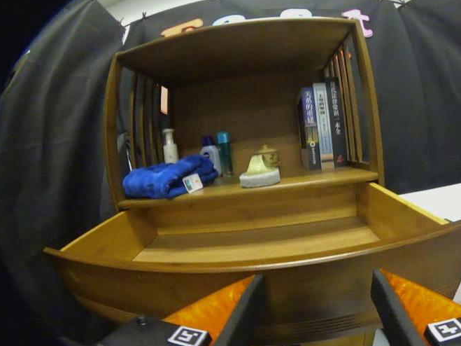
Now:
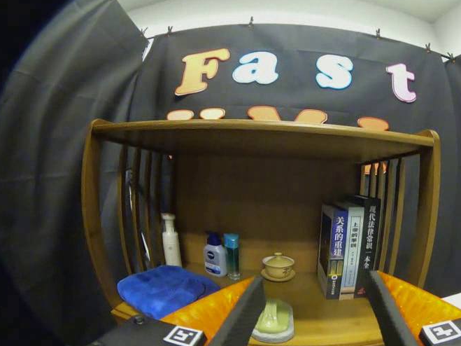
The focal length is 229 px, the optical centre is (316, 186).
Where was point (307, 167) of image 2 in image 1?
[279, 79]
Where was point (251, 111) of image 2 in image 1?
hidden
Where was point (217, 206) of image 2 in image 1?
[209, 120]
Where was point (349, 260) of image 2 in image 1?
[321, 126]
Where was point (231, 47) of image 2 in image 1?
[202, 16]
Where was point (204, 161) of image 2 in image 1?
[195, 88]
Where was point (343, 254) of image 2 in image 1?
[315, 121]
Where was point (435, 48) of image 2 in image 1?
out of view
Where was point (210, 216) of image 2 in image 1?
[204, 129]
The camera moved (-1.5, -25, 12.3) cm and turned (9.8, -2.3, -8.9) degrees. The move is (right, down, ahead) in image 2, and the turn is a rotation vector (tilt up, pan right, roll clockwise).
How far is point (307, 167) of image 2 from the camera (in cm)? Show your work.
Same point in image 1: (279, 79)
Lens distortion: too large to triangulate
Depth ≈ 64.9 cm
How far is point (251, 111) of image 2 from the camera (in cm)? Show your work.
Same point in image 1: hidden, so can't triangulate
Depth ≈ 90.5 cm
